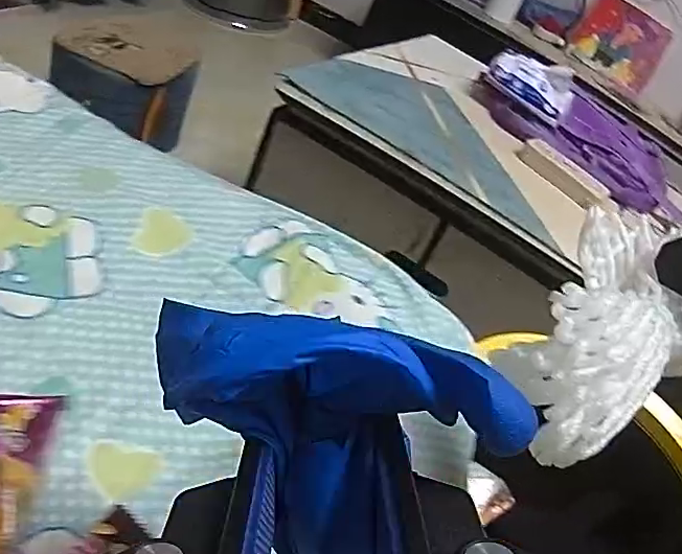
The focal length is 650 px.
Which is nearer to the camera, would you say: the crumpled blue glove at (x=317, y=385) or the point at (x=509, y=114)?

crumpled blue glove at (x=317, y=385)

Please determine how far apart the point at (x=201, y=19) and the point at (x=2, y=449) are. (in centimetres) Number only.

228.8

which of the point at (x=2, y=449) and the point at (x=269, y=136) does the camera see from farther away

point at (x=269, y=136)

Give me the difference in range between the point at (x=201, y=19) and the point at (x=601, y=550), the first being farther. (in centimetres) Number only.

169.3

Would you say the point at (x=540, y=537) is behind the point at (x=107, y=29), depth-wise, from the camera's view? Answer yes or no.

No

